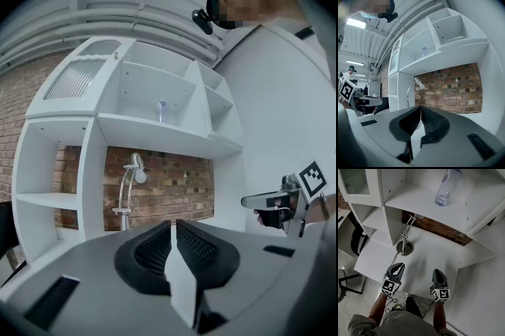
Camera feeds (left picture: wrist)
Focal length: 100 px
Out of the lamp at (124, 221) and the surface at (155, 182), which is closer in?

The lamp at (124, 221)

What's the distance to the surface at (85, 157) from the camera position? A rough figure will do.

21 cm

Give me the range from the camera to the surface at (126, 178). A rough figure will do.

52 cm

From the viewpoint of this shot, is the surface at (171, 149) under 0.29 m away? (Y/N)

N

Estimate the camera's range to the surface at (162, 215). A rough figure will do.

56 cm

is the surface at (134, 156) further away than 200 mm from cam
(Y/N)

Y

